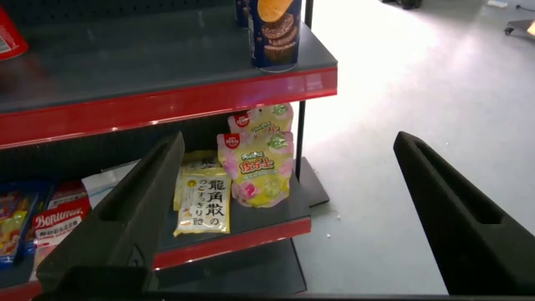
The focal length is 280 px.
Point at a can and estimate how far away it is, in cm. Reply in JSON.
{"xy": [273, 13], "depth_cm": 30.8}
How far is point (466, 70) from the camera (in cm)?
222.1
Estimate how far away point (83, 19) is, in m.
0.527
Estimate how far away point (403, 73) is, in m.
2.193
